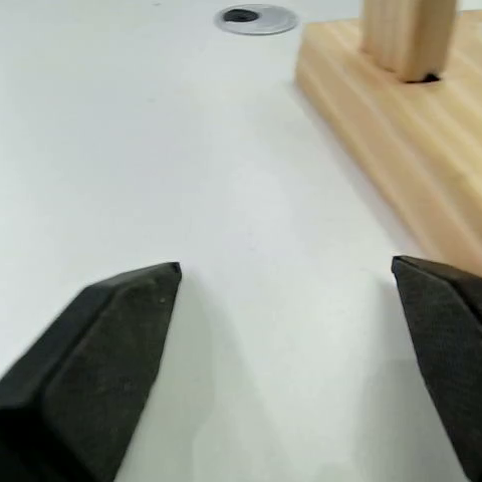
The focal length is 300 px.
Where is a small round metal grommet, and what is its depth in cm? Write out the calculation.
Location: (255, 19)
Edges: (215, 19), (297, 19)
Size in the image = 297 - 215 = 82 px
Physical size ≈ 6.6 cm
Distance = focal length × physical size / size in the image = 300 × 6.6 / 82 = 24.1 cm
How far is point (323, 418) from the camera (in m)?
0.084
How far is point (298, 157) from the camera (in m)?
0.150
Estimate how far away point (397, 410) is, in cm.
8.7
